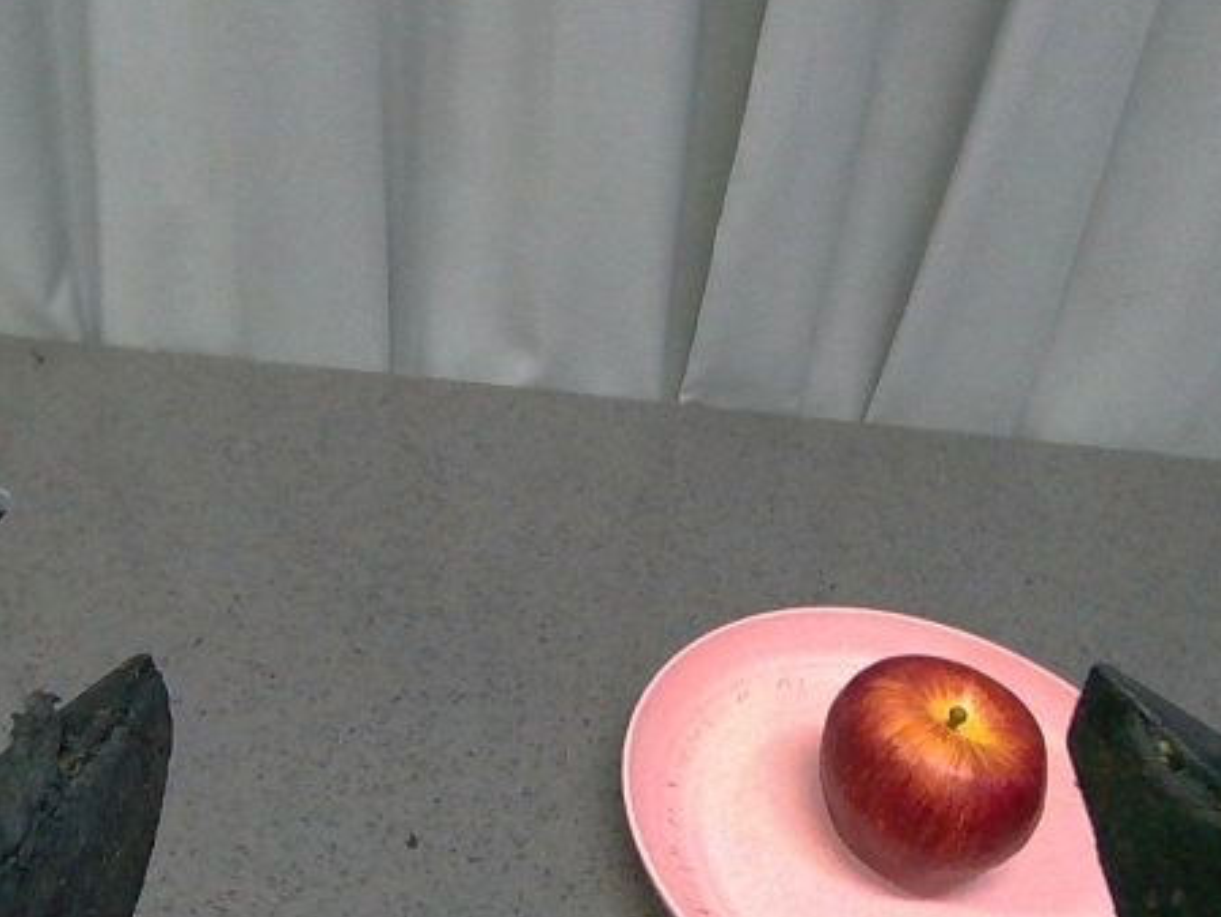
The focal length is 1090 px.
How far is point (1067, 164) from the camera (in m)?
0.61
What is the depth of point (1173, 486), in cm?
69.0
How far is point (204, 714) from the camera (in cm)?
47.8
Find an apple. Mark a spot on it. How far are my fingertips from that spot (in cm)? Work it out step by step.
Where the fingertips would meet: pixel (621, 695), depth ≈ 10.2 cm
Apple: pixel (932, 752), depth ≈ 38.0 cm
Ahead = object depth - fingertip depth = 38.0 - 10.2 = 27.8 cm
Right of the fingertips ≈ 13.8 cm
Down from the fingertips ≈ 7.1 cm
Distance = sqrt(ahead^2 + right^2 + down^2) = sqrt(27.8^2 + 13.8^2 + 7.1^2) = 31.8 cm
